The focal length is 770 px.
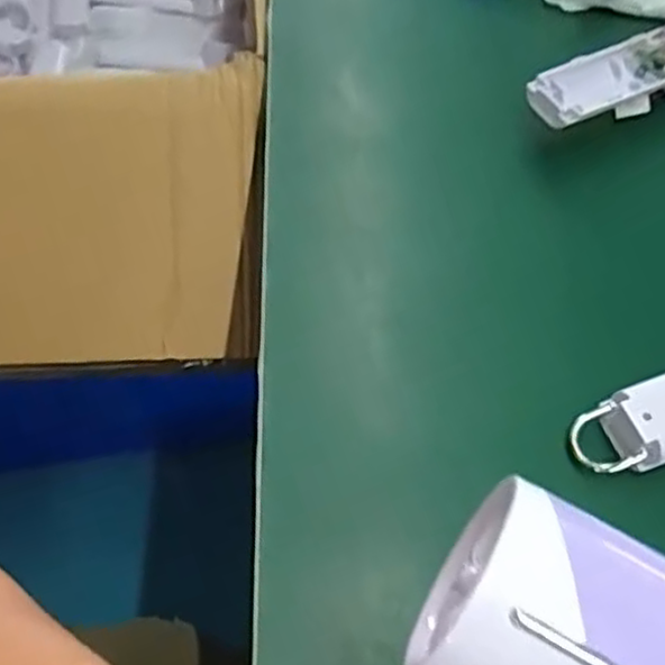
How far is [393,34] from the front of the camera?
62.5 cm

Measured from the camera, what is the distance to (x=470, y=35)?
63.1cm

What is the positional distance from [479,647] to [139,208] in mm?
476

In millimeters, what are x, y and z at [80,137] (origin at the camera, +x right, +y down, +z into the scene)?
(-188, -141, 570)

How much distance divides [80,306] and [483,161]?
1.128ft

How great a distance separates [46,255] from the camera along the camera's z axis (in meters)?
0.618

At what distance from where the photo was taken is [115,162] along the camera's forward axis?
57.3 cm

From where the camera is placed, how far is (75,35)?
862 millimetres

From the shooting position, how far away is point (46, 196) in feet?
1.941

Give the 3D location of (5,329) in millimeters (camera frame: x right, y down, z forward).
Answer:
(-288, -2, 651)

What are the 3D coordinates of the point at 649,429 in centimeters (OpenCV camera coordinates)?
(15.2, 5.0, 39.6)

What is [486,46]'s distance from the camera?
0.626m

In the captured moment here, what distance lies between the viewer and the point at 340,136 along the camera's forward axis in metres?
0.553

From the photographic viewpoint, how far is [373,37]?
2.036 feet

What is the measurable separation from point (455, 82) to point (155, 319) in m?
0.299
